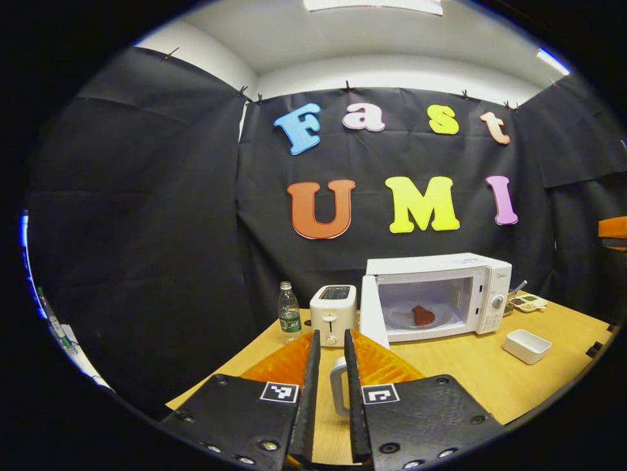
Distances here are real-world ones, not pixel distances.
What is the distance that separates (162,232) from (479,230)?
4.177 ft

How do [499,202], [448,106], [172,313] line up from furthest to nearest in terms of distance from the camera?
1. [448,106]
2. [499,202]
3. [172,313]

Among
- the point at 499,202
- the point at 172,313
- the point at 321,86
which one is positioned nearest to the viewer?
the point at 172,313

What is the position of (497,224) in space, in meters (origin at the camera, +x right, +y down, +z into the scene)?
(0.832, -0.061, 0.679)

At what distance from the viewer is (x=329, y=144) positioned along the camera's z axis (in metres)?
0.91

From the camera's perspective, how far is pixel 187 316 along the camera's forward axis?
0.63 meters

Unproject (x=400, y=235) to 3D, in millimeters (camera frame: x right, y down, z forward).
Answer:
(359, 1, 816)

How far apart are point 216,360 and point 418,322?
0.83 m

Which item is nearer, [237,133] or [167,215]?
[167,215]

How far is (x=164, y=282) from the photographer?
1.921 ft

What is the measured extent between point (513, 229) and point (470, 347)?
0.74m

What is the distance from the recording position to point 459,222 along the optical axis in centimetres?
74.9

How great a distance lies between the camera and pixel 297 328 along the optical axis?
497 mm

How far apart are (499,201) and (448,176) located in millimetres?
302

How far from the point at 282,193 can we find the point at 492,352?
1004mm

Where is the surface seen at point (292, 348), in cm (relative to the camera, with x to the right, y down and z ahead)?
(-1.5, 8.0, 11.2)

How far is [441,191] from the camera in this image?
2.570 ft

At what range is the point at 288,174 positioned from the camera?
3.033 feet

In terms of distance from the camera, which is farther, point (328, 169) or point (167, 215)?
point (328, 169)

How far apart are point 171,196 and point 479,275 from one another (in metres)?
1.00

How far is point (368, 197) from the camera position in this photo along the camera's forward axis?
859mm

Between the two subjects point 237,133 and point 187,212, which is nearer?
point 187,212

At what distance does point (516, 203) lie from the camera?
64.9cm
